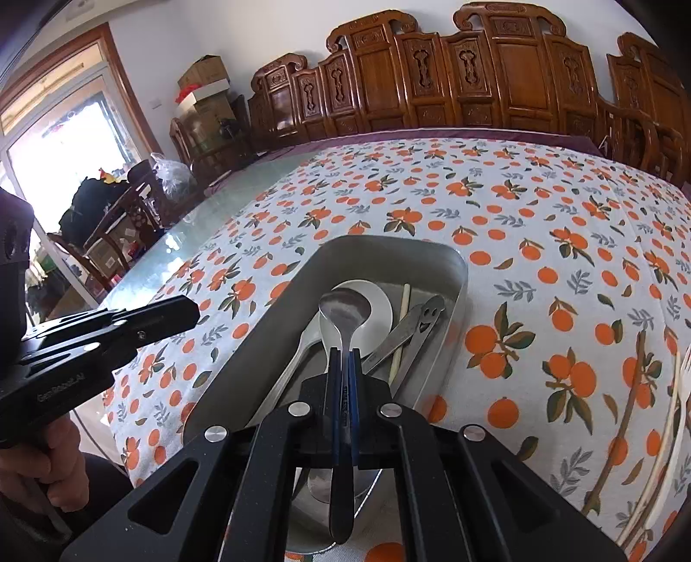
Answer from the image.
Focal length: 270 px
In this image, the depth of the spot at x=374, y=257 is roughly 0.224 m.
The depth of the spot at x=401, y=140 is 0.570 m.
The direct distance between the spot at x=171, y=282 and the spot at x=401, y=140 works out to 0.601 m.
